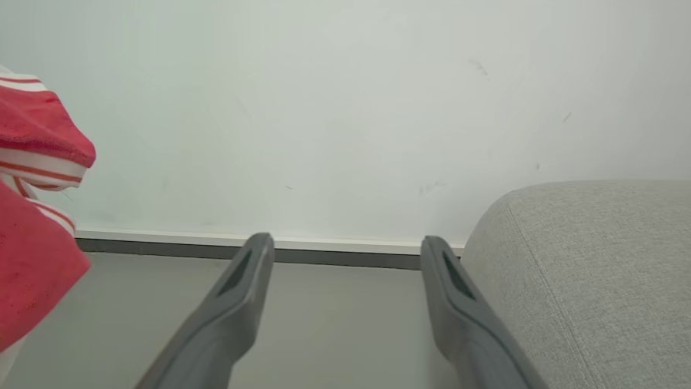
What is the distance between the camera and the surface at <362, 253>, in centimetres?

Approximately 83.2 cm

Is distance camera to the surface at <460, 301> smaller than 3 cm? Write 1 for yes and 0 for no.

0

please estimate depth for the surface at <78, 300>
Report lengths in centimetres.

Approximately 78.6 cm

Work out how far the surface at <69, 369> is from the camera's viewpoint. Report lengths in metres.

Approximately 0.635 m

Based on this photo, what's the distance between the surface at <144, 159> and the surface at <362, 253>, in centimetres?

Approximately 50.5 cm

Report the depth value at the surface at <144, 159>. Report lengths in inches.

Approximately 31.8 in

